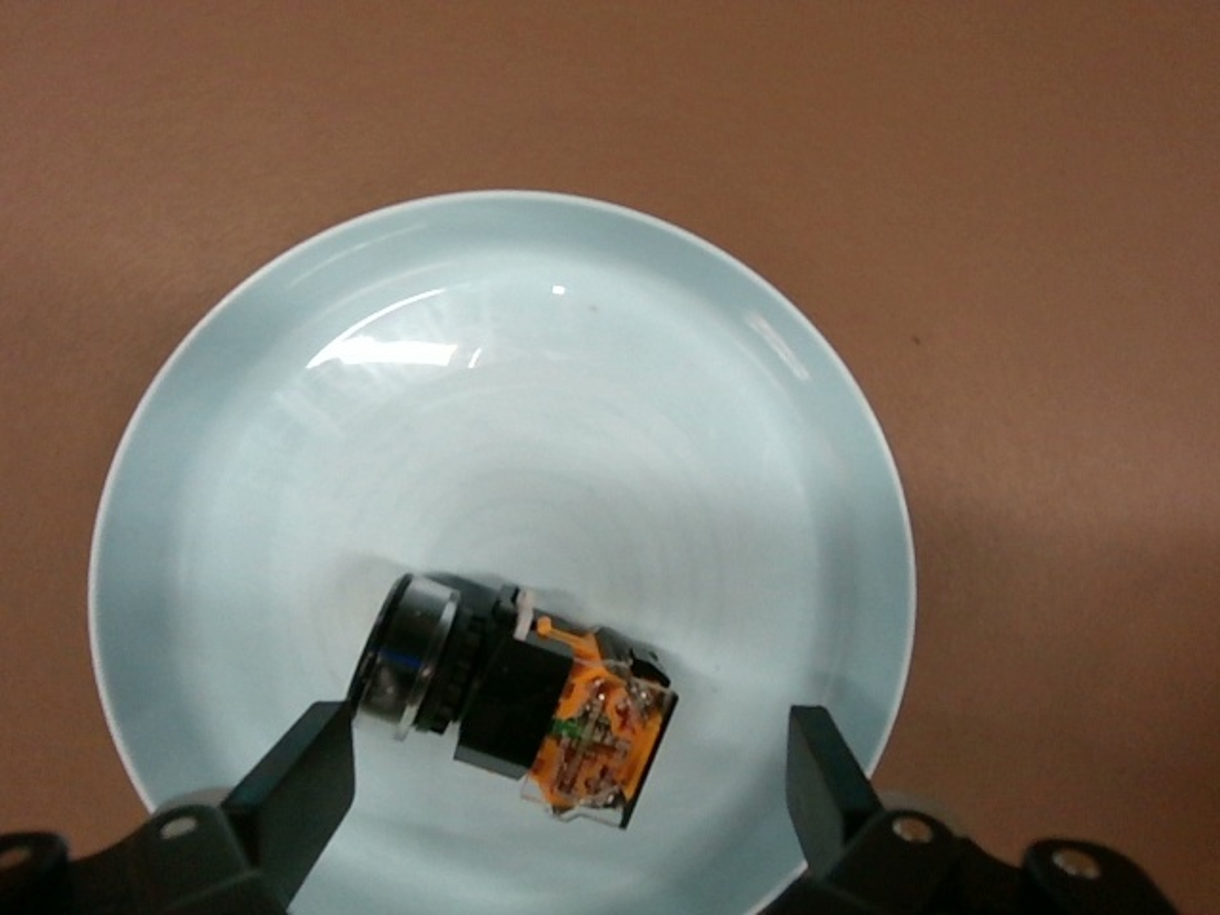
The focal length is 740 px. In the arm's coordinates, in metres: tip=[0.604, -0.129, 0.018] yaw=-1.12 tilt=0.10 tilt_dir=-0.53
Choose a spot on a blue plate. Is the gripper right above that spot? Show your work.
Blue plate: at (536, 422)
Spot straight below the gripper: (569, 745)
Offset right in the image ≈ -0.006 m
Offset up in the image ≈ 0.073 m
Image right, in the arm's axes = (cos(yaw), sin(yaw)) = (cos(-1.12), sin(-1.12)) = (0.436, -0.900)
Image up, in the arm's axes = (-sin(yaw), cos(yaw)) = (0.900, 0.436)
Move = offset right × image right + offset up × image up = -0.006 × (0.436, -0.900) + 0.073 × (0.900, 0.436) = (0.063, 0.037) m
Target = tip + move = (0.604, -0.129) + (0.063, 0.037) = (0.667, -0.092) m
Distance to move = √(0.063² + 0.037²) = 0.073 m
Lined up (within 0.02 m)? 0.073 ≥ 0.02, so no
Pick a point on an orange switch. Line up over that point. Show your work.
Orange switch: at (525, 702)
Spot straight below the gripper: (569, 745)
Offset right in the image ≈ -0.009 m
Offset up in the image ≈ 0.013 m
Image right, in the arm's axes = (cos(yaw), sin(yaw)) = (cos(-1.12), sin(-1.12)) = (0.436, -0.900)
Image up, in the arm's axes = (-sin(yaw), cos(yaw)) = (0.900, 0.436)
Move = offset right × image right + offset up × image up = -0.009 × (0.436, -0.900) + 0.013 × (0.900, 0.436) = (0.008, 0.014) m
Target = tip + move = (0.604, -0.129) + (0.008, 0.014) = (0.612, -0.115) m
Distance to move = √(0.008² + 0.014²) = 0.016 m
Already lined up (within 0.02 m)? 0.016 < 0.02, so yes
